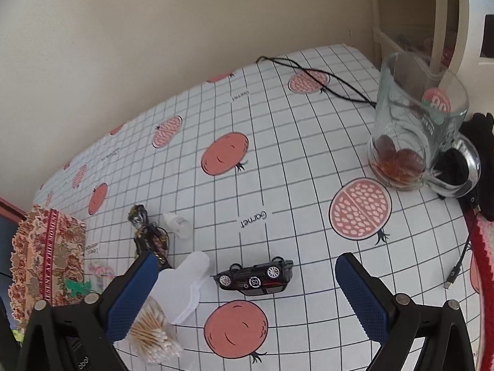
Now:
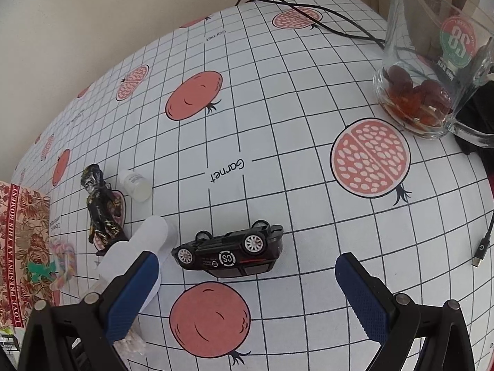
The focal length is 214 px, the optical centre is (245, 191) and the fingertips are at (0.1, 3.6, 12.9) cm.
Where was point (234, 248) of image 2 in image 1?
[259, 275]
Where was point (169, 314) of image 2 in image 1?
[204, 325]
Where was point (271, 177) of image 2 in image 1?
[285, 226]
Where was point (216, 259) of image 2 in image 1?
[247, 282]
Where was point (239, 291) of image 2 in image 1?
[260, 307]
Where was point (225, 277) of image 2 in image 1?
[252, 295]
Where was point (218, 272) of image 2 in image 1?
[247, 292]
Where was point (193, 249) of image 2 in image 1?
[231, 276]
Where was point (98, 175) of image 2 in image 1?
[144, 214]
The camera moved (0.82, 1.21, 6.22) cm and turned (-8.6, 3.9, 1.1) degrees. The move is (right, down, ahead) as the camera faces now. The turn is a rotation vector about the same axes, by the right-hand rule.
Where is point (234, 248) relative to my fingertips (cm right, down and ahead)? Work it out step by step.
Same point in image 1: (259, 275)
Lens distortion: too large to triangulate
Depth by eye ≈ 11.0 cm
Right of the camera = (x − centre x) × depth / focal length = (234 − 245) × 11.0 / 214 = -0.6 cm
Down from the camera = (y − centre y) × depth / focal length = (248 − 191) × 11.0 / 214 = 2.9 cm
From the fingertips = (right, down, depth) − fingertips = (-0.6, 2.9, 11.0) − (0.1, 3.6, 12.9) = (-0.7, -0.7, -1.9) cm
Between the fingers? maybe
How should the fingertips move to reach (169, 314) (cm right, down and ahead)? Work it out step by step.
Same point in image 1: (204, 325)
Lens distortion: too large to triangulate
Depth by eye ≈ 14.9 cm
Right of the camera ≈ -6.3 cm
Down from the camera ≈ 10.2 cm
From the fingertips = (right, down, depth) − fingertips = (-6.3, 10.2, 14.9) − (0.1, 3.6, 12.9) = (-6.4, 6.6, 2.0) cm
Between the fingers? no
